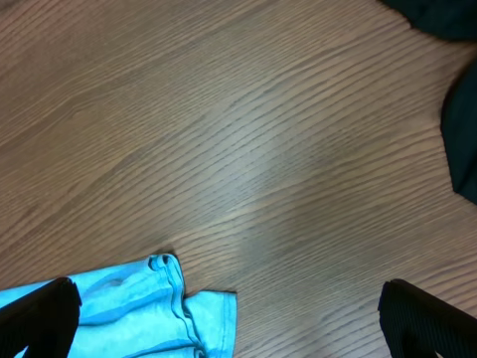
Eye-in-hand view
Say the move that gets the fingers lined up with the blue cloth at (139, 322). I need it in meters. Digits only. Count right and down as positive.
[-0.115, +0.266]
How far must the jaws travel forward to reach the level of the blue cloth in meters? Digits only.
0.223
